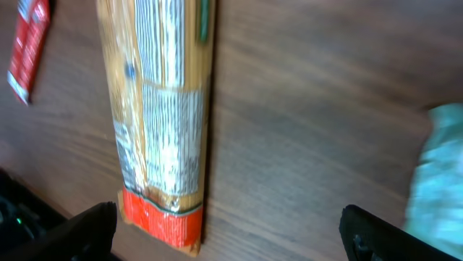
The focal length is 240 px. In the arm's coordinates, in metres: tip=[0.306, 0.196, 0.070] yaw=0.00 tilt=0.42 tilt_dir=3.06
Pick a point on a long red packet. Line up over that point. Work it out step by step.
Long red packet: at (32, 25)
Where the gripper would land: (276, 141)
Error right in the image ~ -0.229 m
Error up in the image ~ 0.074 m
Image right, in the arm's axes = (cos(yaw), sin(yaw)) = (cos(0.00), sin(0.00)) = (1.000, 0.000)
Image up, in the arm's axes = (-sin(yaw), cos(yaw)) = (0.000, 1.000)
Move = error right * image right + error up * image up = -0.229 * (1.000, 0.000) + 0.074 * (0.000, 1.000) = (-0.229, 0.074) m
New position = tip + move = (0.306, 0.196) + (-0.229, 0.074) = (0.077, 0.270) m
Distance to move = sqrt((-0.229)**2 + 0.074**2) = 0.241 m
Lined up already (within 0.02 m)? 0.241 >= 0.02, so no
